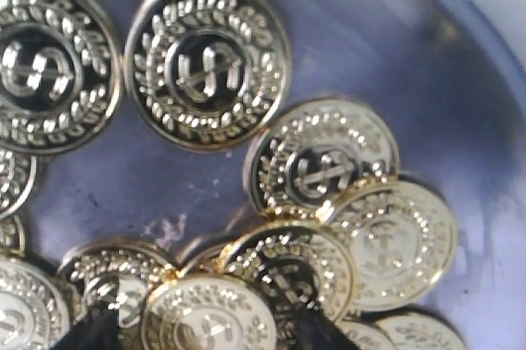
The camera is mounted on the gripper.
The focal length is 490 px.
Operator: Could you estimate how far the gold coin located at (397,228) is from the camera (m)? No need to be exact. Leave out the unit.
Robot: 0.12
